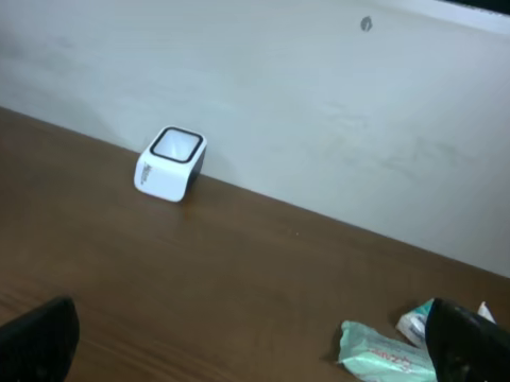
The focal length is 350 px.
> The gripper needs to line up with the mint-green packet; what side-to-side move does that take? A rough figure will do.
Right: 0.13m
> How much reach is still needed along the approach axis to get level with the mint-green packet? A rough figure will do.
Around 0.17m
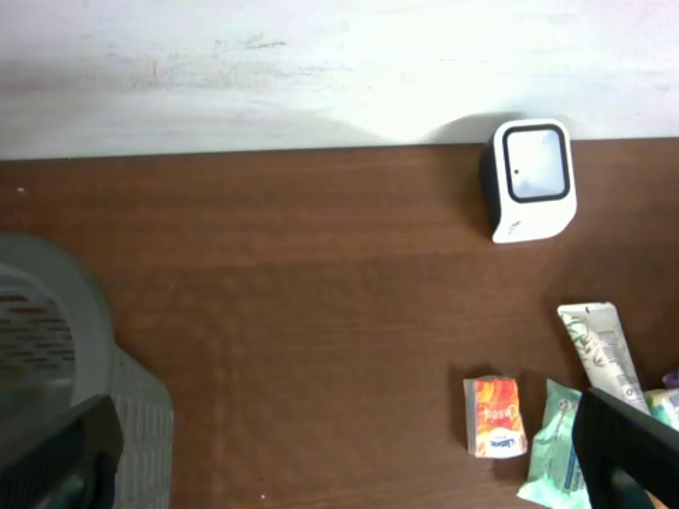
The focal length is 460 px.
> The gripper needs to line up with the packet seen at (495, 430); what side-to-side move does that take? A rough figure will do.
Right: 0.15m
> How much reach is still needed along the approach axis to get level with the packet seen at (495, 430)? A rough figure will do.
Around 0.26m
